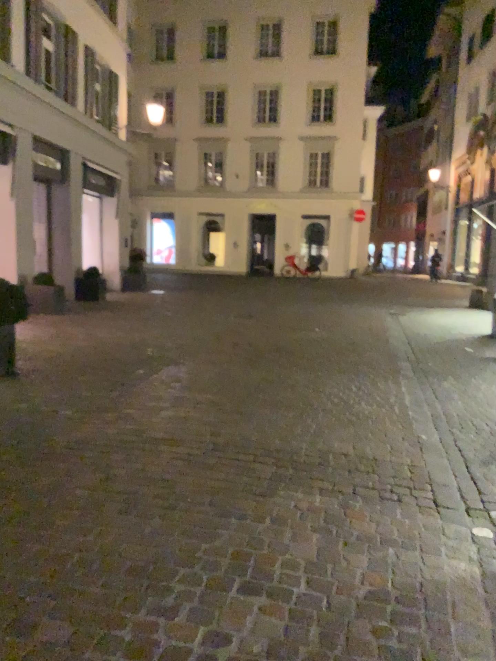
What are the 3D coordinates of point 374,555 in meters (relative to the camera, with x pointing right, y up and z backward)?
(0.57, -1.04, -2.49)

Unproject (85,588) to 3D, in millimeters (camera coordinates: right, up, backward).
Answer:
(-635, -1043, -2176)

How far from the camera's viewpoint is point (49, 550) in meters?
2.44

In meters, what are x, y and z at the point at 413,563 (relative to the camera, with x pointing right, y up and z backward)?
(0.74, -1.06, -2.45)

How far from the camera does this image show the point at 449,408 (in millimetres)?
4793

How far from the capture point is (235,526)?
267 centimetres

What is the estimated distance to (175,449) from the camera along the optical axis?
3621mm

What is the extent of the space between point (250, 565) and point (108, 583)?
585 mm

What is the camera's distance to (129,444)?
12.1 ft

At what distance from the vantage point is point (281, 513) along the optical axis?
2820 mm

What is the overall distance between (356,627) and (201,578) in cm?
63

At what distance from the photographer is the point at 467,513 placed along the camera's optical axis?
294 centimetres

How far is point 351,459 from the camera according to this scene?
141 inches

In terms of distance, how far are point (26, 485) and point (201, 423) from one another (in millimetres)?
1382

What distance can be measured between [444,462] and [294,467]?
3.37ft

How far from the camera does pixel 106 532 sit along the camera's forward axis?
2594mm
